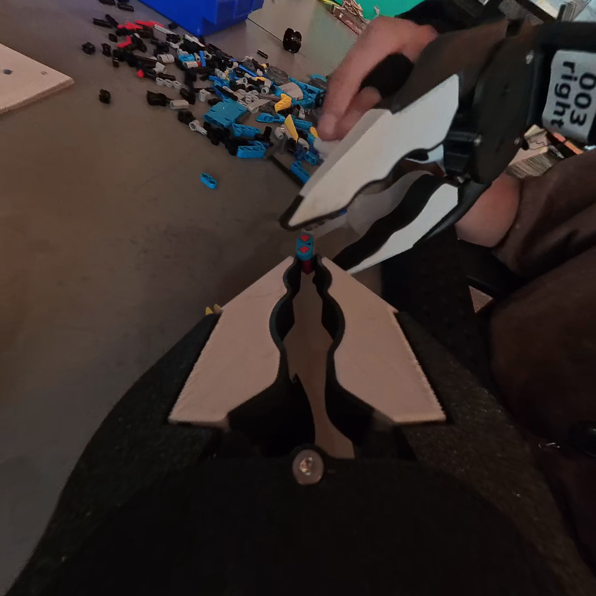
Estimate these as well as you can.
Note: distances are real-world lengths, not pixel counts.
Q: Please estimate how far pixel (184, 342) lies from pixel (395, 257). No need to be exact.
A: Estimated: 9 inches.
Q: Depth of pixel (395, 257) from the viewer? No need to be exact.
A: Roughly 10 inches.
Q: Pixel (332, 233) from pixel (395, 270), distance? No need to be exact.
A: 3 inches
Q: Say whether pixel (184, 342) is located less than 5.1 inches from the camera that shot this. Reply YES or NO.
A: YES
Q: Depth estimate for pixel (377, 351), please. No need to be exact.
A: Roughly 3 inches.
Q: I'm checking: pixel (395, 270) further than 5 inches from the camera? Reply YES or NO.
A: YES
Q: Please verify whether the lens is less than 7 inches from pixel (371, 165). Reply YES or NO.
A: YES
